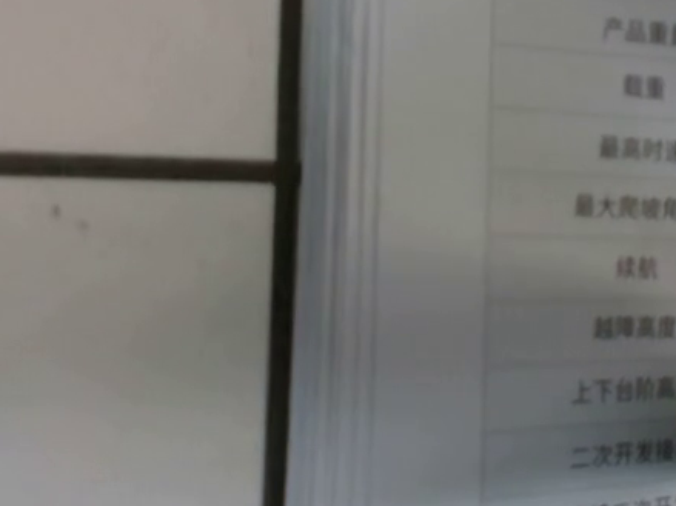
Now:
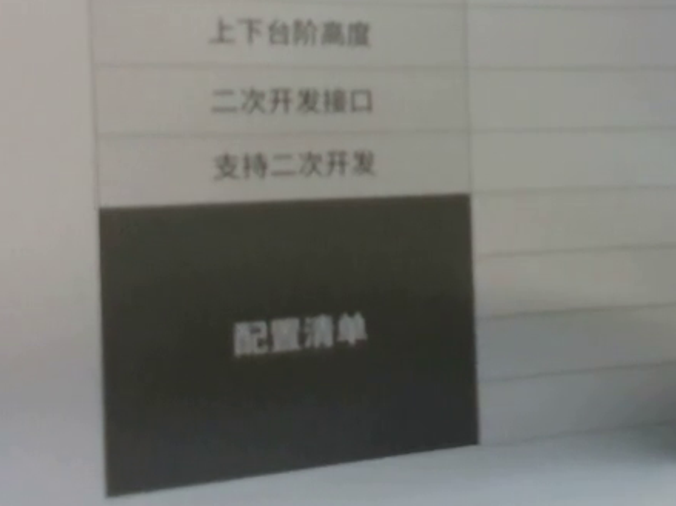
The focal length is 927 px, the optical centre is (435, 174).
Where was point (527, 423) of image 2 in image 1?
out of view
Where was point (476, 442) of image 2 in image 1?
out of view
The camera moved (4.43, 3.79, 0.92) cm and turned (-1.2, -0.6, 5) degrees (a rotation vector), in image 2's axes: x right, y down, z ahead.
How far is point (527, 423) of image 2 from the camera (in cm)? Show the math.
Match in image 1: out of view, so can't triangulate
Estimated depth ≈ 13.6 cm
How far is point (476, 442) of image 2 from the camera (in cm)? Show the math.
Match in image 1: out of view, so can't triangulate
Estimated depth ≈ 13.4 cm
